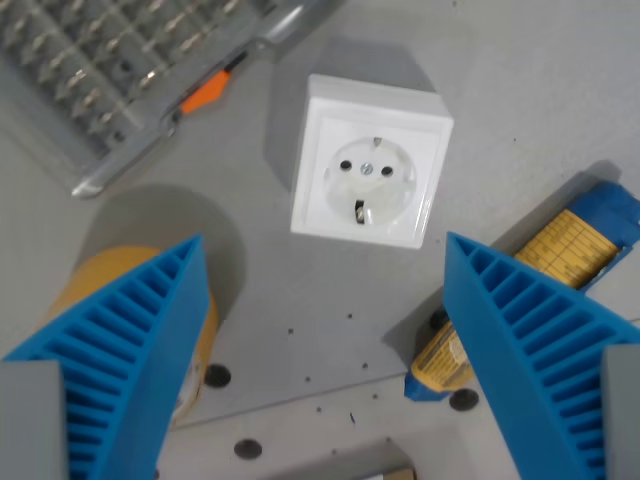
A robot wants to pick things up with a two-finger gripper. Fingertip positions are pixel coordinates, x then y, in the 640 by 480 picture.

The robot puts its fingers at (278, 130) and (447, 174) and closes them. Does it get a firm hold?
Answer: Yes

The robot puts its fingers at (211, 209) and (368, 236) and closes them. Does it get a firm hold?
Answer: No

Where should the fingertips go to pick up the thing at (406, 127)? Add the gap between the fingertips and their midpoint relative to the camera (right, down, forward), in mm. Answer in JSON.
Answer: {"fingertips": [[275, 144], [450, 170]], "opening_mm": 84, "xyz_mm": [19, -42, 285]}

